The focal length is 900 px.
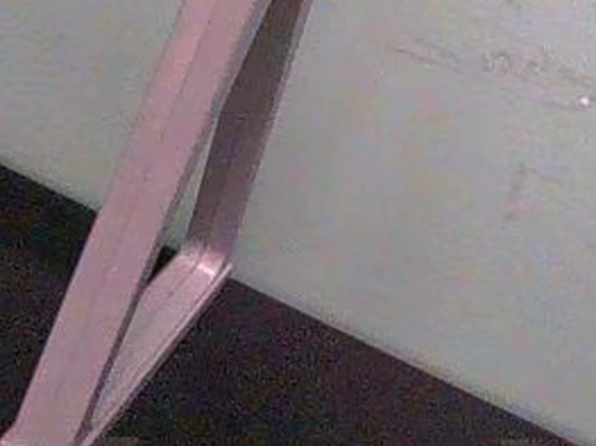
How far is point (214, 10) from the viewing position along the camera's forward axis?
0.852 feet

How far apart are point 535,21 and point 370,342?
0.18 metres

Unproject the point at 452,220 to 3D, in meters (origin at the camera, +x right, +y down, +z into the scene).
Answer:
(0.071, -0.001, 0.418)

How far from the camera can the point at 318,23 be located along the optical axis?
1.309 ft

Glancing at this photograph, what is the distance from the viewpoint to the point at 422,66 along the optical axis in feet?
1.29

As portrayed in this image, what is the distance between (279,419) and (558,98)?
18.1cm

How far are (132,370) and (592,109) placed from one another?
0.725ft

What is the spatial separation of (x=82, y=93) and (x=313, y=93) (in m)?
0.12

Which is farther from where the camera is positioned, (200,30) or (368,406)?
(368,406)

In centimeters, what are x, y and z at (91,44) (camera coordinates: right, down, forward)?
(-10.2, -8.8, 43.5)

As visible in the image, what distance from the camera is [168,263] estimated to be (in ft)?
1.32

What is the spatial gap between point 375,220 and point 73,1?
0.594ft

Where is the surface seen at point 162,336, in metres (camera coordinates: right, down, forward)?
(-0.056, 0.047, 0.370)

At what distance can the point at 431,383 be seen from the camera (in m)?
0.43

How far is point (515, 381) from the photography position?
1.442 feet

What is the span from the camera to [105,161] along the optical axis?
0.46 meters

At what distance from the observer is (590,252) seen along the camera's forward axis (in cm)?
40.7

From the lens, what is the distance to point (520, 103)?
1.281ft

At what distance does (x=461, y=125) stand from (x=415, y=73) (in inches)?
1.22
